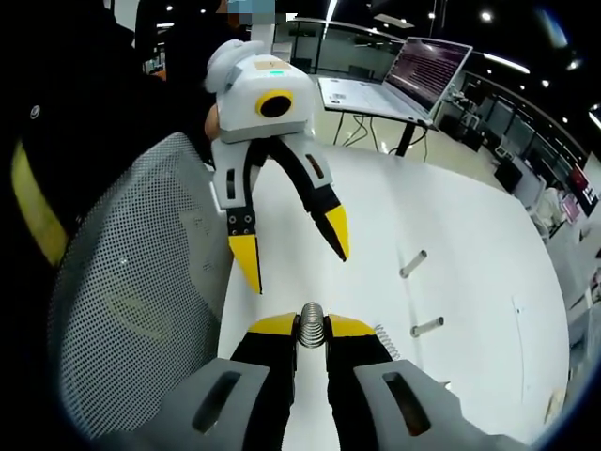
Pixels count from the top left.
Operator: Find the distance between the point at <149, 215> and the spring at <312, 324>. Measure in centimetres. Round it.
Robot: Looks like 19 cm.
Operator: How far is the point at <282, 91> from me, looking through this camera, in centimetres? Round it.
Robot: 11 cm from the camera.
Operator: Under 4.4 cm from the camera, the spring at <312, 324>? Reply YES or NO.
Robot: NO
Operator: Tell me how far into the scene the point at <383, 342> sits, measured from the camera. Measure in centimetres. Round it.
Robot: Somewhere near 21 cm.
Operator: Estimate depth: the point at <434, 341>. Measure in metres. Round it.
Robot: Its depth is about 0.21 m.
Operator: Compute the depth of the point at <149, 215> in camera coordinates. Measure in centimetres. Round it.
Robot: I'd estimate 16 cm.
